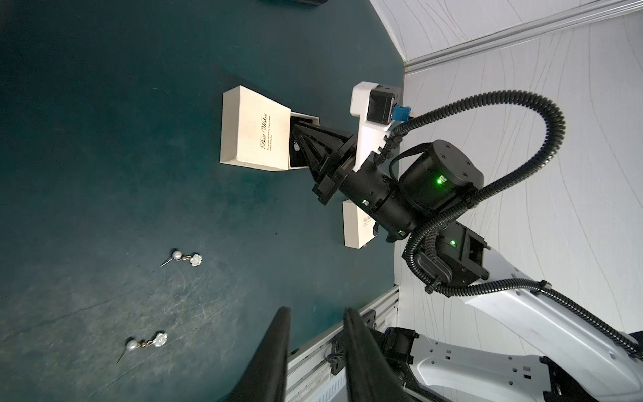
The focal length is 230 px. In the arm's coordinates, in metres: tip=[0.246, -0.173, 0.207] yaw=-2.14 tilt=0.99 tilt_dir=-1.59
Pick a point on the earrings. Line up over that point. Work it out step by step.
Earrings: pixel (178, 256)
Spot straight below the gripper: (155, 249)
Gap right in the picture ≈ 0.020 m
Gap up in the picture ≈ -0.010 m
Picture right, in the arm's axes = (cos(yaw), sin(yaw)) = (cos(-2.14), sin(-2.14)) = (-0.539, -0.842)
Picture up, in the arm's axes = (-sin(yaw), cos(yaw)) = (0.842, -0.539)
Move = gap right × picture right + gap up × picture up = 0.020 × (-0.539, -0.842) + (-0.010) × (0.842, -0.539) = (-0.019, -0.011) m
Target = tip + move = (0.246, -0.173) + (-0.019, -0.011) = (0.227, -0.184) m
Distance to move = √((-0.019)² + (-0.011)²) = 0.022 m
Lined up to begin with (within 0.02 m)? 0.022 ≥ 0.02, so no
